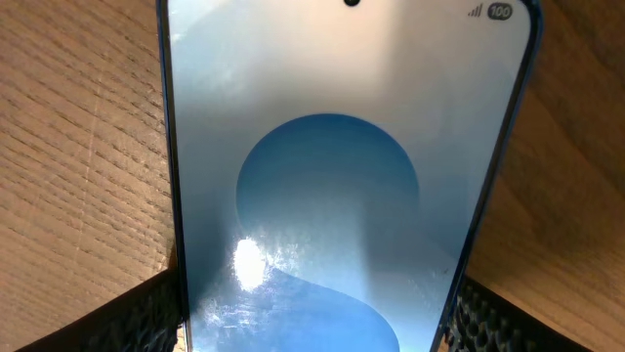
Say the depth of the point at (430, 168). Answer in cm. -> 7.2cm
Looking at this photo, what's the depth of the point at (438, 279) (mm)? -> 83mm
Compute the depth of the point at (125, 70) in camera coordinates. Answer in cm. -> 7.3cm
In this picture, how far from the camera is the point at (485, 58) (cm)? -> 6.4cm
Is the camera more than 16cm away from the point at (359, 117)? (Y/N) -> N
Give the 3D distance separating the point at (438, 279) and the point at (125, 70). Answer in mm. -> 93mm
